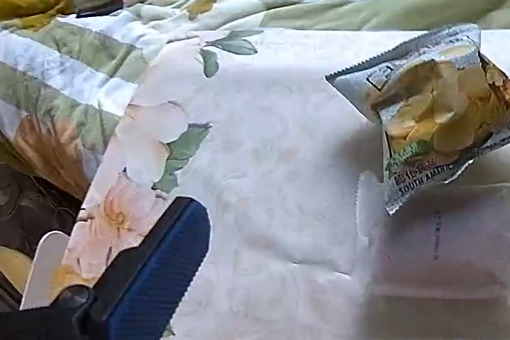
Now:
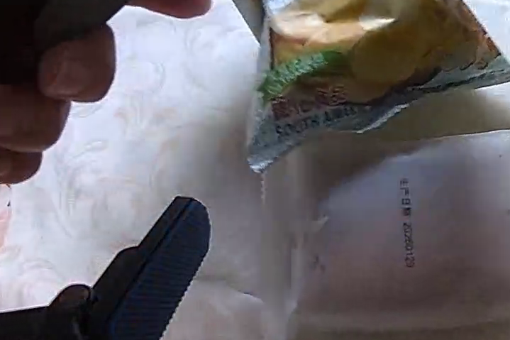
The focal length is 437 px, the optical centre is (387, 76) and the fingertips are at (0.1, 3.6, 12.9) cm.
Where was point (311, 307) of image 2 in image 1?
[378, 281]
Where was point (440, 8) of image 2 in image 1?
[483, 96]
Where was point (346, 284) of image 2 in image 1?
[399, 269]
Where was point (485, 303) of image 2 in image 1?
[478, 287]
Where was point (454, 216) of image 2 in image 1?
[463, 232]
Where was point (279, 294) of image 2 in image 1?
[361, 272]
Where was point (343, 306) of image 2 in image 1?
[397, 281]
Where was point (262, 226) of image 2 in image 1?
[355, 231]
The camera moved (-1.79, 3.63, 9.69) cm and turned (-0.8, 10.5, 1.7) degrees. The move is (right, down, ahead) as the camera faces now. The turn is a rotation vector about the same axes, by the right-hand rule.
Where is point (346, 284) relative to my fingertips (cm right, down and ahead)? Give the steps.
In image 1: (399, 269)
Lens distortion: too large to triangulate
Depth by eye ≈ 11.7 cm
Right of the camera ≈ -1.2 cm
Down from the camera ≈ 6.1 cm
From the fingertips = (right, down, depth) - fingertips = (-1.2, 6.1, 11.7) - (0.1, 3.6, 12.9) = (-1.3, 2.5, -1.2) cm
Between the fingers? no
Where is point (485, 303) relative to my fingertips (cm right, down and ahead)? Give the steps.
In image 1: (478, 287)
Lens distortion: noticeable, but triangulation still works here
With the camera's turn undone = (478, 287) rotated by (0.8, -10.5, -1.7) degrees = (402, 273)
Parallax in x = 402 - 485 = -83 px
Pixels from centre = 402 - 387 = 15 px
Depth = (focal length * move right - pixels from centre * move ahead) / parallax = (437 * (-1.79) - 15 * 9.69) / (-83) = (-782.23 - 145.35) / (-83) = -927.58 / (-83) = 11.2 cm
Right of the camera ≈ 2.9 cm
Down from the camera ≈ 6.6 cm
From the fingertips = (right, down, depth) - fingertips = (2.9, 6.6, 11.2) - (0.1, 3.6, 12.9) = (2.8, 3.0, -1.7) cm
Between the fingers? no
